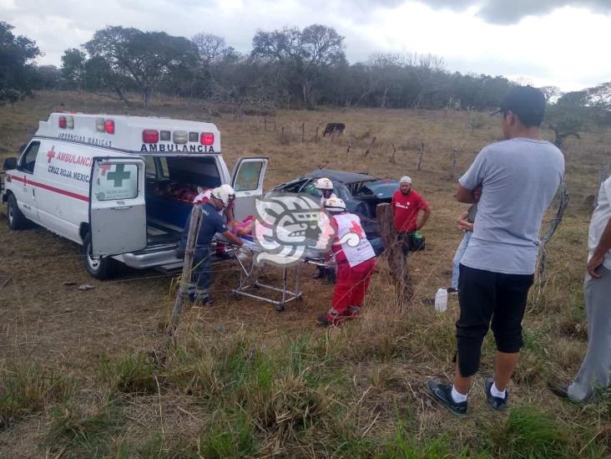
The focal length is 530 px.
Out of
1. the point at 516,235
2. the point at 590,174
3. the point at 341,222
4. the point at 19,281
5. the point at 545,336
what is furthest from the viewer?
the point at 590,174

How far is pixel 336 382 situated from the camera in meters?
3.03

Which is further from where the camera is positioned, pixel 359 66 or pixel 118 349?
pixel 359 66

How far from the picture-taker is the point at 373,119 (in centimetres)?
3459

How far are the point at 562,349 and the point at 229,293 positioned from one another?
3813mm

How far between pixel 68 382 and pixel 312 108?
39.2m

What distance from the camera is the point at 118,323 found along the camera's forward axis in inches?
202

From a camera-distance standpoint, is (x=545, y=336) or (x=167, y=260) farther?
(x=167, y=260)

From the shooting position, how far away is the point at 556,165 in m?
2.57

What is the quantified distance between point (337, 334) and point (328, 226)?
5.82 ft

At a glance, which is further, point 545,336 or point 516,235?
point 545,336

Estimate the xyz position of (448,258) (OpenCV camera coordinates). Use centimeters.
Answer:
(218, 45, 804)

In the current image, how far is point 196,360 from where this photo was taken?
314 cm

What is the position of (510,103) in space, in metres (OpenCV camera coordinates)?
(1.01, -0.62, 2.61)

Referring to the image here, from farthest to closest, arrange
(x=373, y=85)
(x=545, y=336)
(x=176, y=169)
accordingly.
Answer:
(x=373, y=85)
(x=176, y=169)
(x=545, y=336)

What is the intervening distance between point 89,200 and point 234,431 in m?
3.77

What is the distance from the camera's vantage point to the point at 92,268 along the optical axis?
6.51m

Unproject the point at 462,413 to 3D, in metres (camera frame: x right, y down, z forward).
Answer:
(0.84, 0.98, 2.83)

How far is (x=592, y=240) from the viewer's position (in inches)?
118

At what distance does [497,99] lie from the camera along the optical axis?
47.0 meters

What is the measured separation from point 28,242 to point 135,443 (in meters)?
6.62

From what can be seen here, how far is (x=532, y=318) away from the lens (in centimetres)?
470

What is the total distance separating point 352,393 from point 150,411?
1.10 meters
